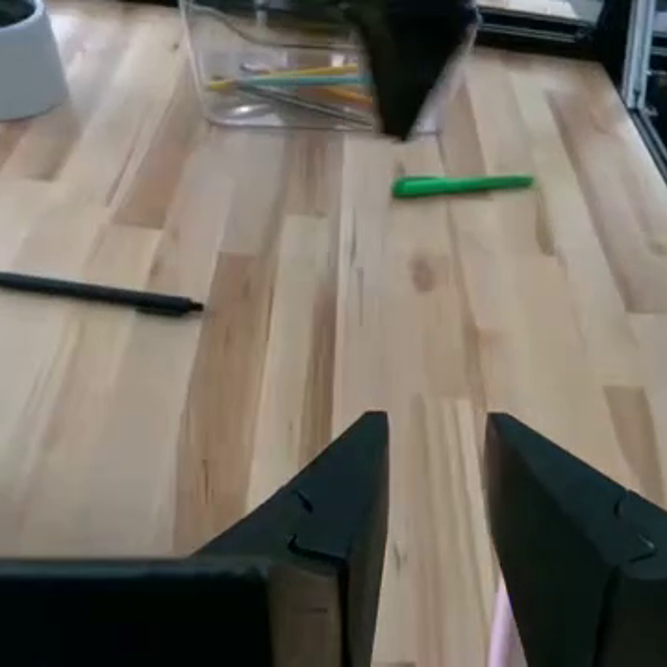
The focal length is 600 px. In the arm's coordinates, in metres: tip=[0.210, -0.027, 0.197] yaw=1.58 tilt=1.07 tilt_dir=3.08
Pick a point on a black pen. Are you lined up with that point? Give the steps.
Black pen: at (91, 293)
Going straight down, the gripper lands: below the image
Gap right in the image ≈ -0.185 m
Gap up in the image ≈ 0.225 m
Image right, in the arm's axes = (cos(yaw), sin(yaw)) = (cos(1.58), sin(1.58)) = (-0.009, 1.000)
Image up, in the arm's axes = (-sin(yaw), cos(yaw)) = (-1.000, -0.009)
Move = gap right × image right + gap up × image up = -0.185 × (-0.009, 1.000) + 0.225 × (-1.000, -0.009) = (-0.223, -0.187) m
Goal = tip + move = (0.210, -0.027) + (-0.223, -0.187) = (-0.013, -0.214) m
Length of the move = √((-0.223)² + (-0.187)²) = 0.291 m
Lined up (within 0.02 m)? 0.291 ≥ 0.02, so no
